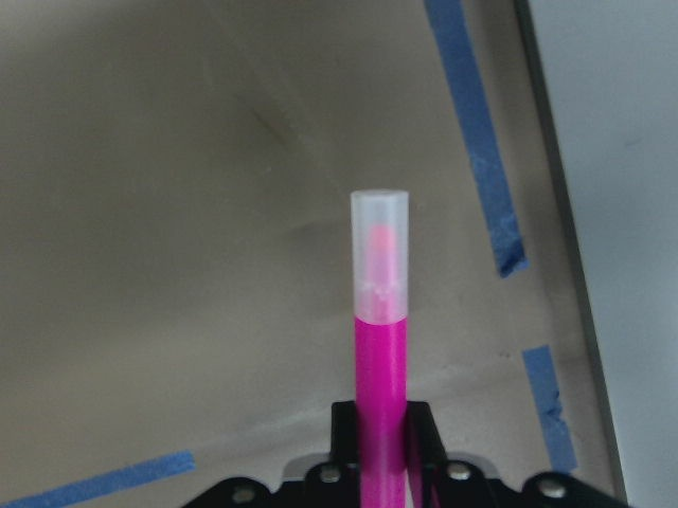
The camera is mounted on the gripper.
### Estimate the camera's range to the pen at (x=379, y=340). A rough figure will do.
Approximately 143 mm.

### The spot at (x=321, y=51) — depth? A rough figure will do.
Approximately 149 mm.

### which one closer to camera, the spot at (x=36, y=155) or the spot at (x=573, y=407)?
The spot at (x=36, y=155).

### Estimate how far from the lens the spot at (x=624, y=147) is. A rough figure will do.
Approximately 149 mm.

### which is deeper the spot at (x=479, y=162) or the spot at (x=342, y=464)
The spot at (x=479, y=162).

